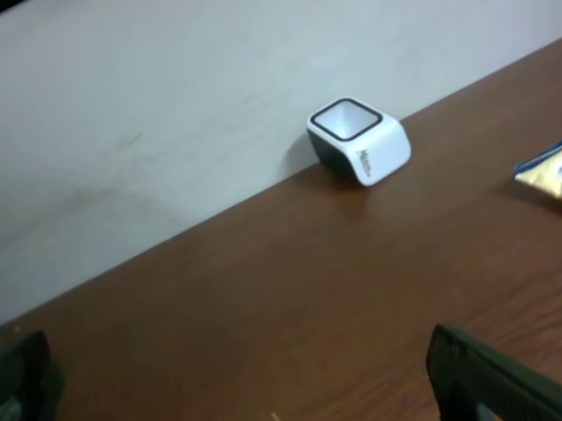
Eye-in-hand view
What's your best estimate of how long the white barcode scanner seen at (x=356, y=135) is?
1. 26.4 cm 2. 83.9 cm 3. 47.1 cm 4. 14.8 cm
4.
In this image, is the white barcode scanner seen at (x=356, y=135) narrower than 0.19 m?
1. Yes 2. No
1.
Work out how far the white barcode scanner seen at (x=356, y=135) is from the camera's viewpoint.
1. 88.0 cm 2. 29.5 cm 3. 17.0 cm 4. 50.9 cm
4.
